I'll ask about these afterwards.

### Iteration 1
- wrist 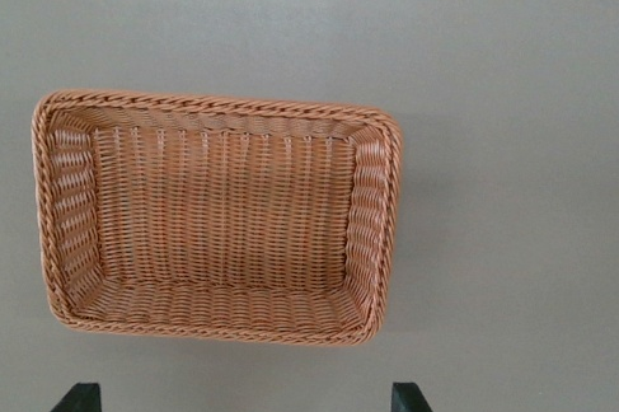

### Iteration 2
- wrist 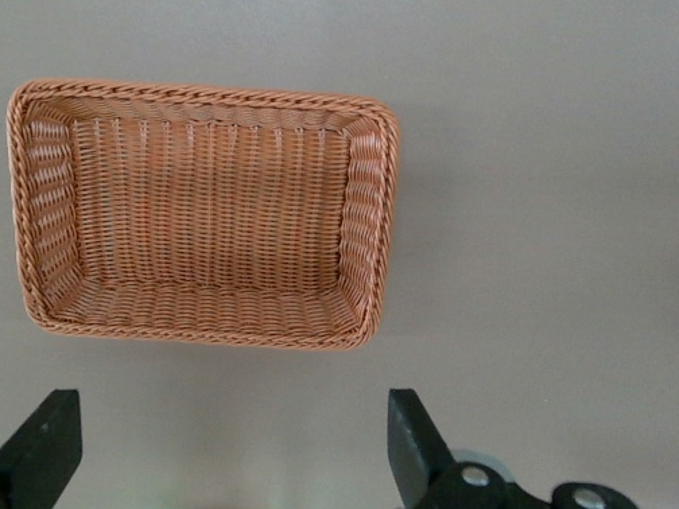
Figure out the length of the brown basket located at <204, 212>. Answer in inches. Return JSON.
{"value_in": 13.4}
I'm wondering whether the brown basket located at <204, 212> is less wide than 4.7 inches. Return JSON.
{"value": false}
